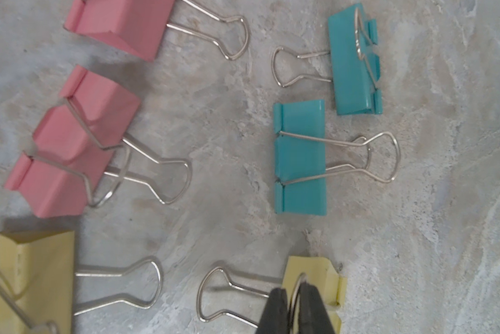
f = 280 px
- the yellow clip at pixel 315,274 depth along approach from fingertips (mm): 35
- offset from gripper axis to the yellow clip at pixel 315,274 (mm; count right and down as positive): [+11, +31]
